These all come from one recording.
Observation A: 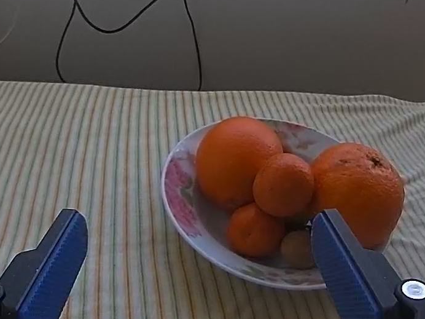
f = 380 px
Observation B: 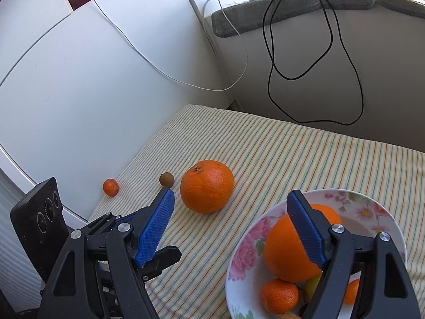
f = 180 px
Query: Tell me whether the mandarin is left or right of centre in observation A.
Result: right
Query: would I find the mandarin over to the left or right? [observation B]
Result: left
